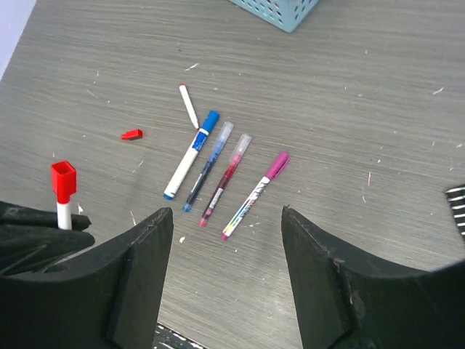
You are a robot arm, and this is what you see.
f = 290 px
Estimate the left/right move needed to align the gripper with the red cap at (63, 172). Left: 110 mm
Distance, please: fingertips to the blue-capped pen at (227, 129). 273 mm
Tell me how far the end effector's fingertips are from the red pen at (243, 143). 256 mm
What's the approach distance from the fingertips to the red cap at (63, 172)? 44 mm
